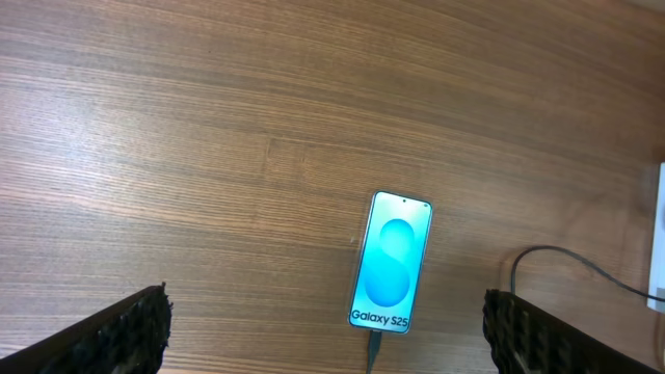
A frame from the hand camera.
Looking at point (186, 356) and point (387, 131), what sits nearer the lens is point (186, 356).
In camera coordinates, point (65, 228) has a depth of 30.4 centimeters.
The photo places point (22, 48) at a depth of 30.4 centimeters.
Point (118, 53) appears at a camera distance of 32.2 centimeters.
